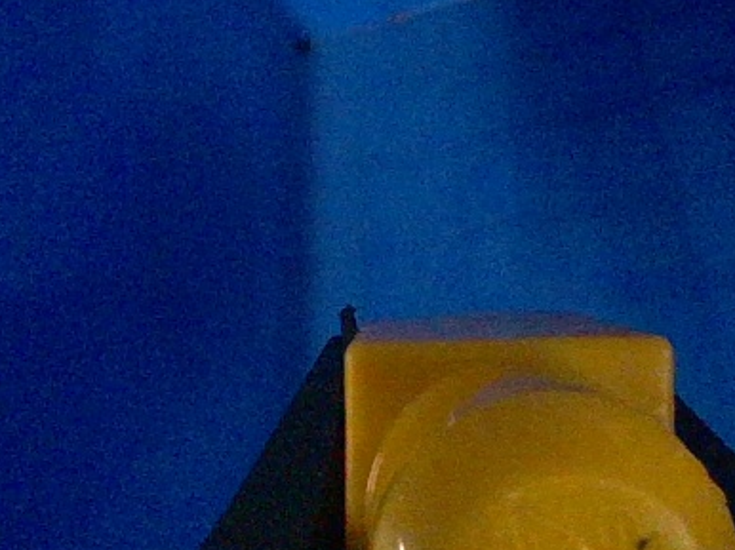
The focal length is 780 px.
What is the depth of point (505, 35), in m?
0.27
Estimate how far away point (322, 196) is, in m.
0.28
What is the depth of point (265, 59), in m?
0.28
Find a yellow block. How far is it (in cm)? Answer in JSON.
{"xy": [528, 493], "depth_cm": 6.1}
